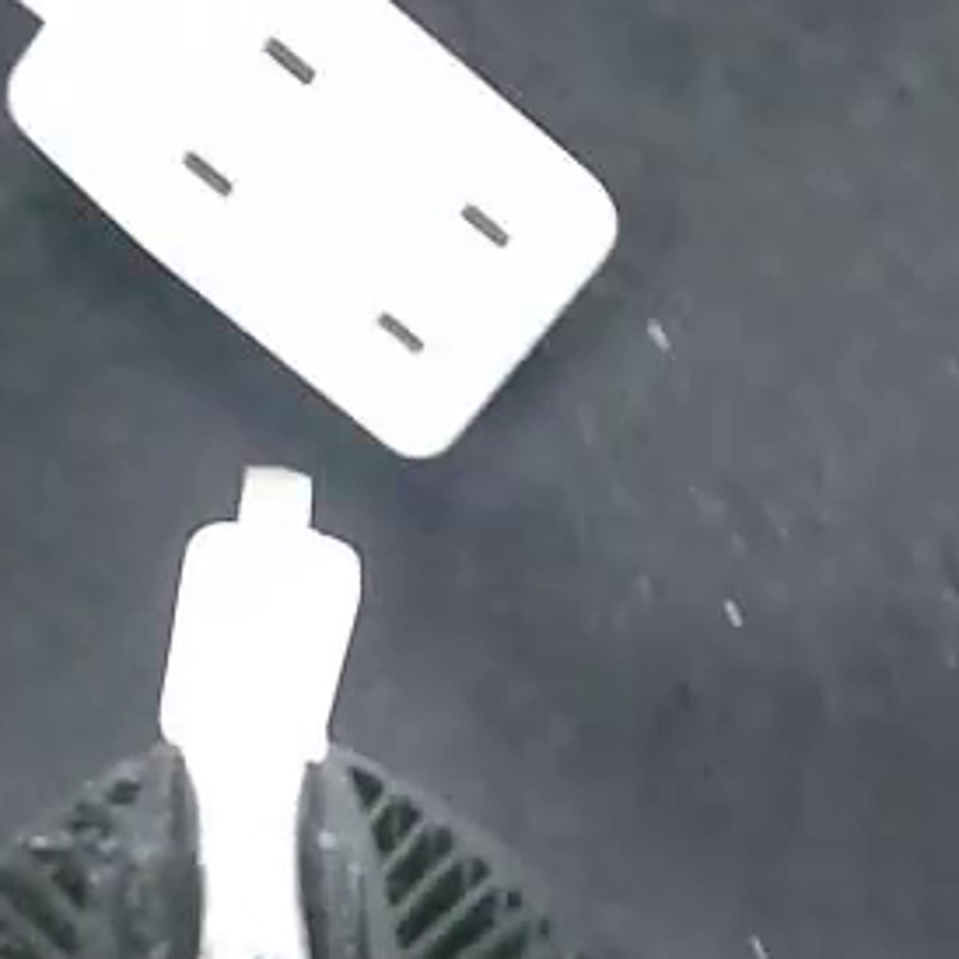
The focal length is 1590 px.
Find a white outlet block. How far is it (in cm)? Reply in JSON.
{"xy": [309, 204], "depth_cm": 15.4}
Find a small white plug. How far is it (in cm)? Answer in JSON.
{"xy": [267, 652], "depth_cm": 14.3}
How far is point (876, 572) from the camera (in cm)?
17.1
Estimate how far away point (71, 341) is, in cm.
16.4
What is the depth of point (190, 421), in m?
0.17
